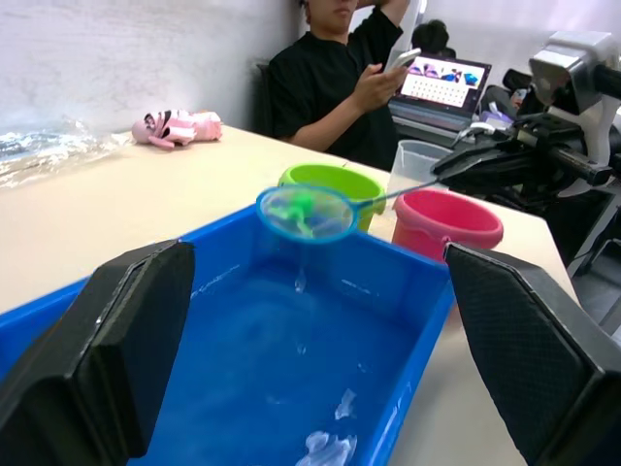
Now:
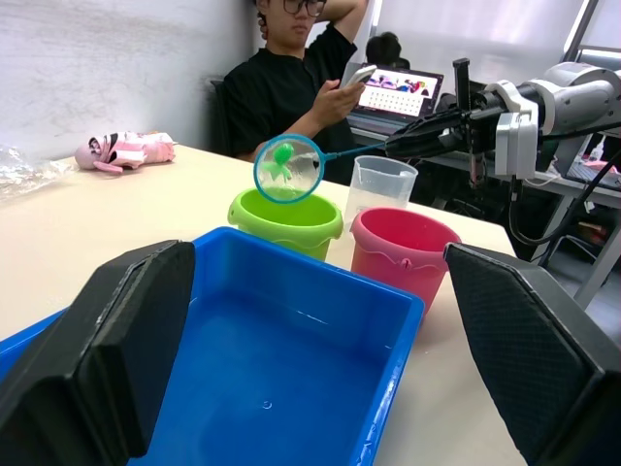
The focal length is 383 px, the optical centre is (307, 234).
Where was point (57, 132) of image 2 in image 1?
[116, 108]
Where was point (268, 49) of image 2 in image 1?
[312, 34]
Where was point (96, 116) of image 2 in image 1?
[151, 94]
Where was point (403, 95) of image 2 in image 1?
[447, 85]
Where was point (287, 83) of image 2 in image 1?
[332, 68]
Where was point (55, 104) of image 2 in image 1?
[116, 81]
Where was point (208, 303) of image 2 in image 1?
[255, 267]
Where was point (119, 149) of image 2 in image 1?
[172, 125]
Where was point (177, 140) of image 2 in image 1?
[224, 120]
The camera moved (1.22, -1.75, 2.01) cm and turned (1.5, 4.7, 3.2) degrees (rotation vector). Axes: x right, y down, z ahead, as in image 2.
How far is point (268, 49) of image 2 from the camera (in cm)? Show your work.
In image 1: (312, 34)
Lens distortion: small
Without the rotation = (312, 34) rotated by (-1.5, -4.7, -3.2) degrees = (270, 47)
Parallax in x = 270 - 268 = 2 px, too small to triangulate
Estimated depth ≈ 109.6 cm
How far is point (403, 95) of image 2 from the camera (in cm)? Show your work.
In image 1: (447, 85)
Lens distortion: small
Without the rotation = (447, 85) rotated by (-1.5, -4.7, -3.2) degrees = (403, 94)
Parallax in y = 94 - 95 = -1 px, too small to triangulate
Estimated depth ≈ 154.2 cm
